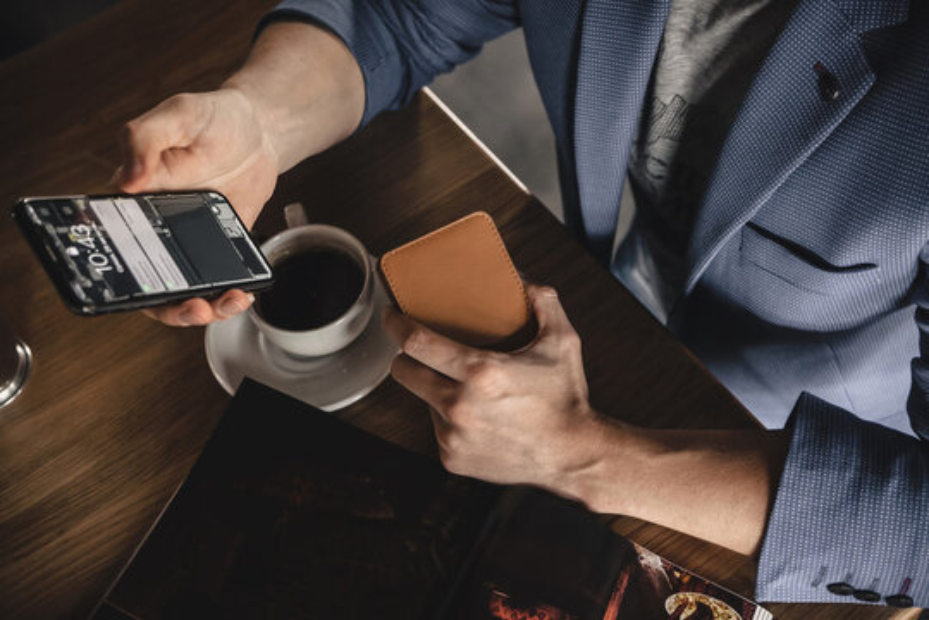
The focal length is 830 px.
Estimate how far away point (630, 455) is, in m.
0.527
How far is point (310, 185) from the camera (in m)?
0.627
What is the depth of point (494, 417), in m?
0.514
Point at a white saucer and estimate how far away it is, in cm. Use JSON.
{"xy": [301, 372], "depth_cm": 55.0}
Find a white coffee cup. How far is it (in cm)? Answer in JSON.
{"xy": [338, 326], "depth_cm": 50.6}
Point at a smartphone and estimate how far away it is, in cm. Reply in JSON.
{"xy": [141, 247], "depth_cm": 49.3}
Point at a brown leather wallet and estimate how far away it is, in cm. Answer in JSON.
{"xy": [461, 283], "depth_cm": 49.7}
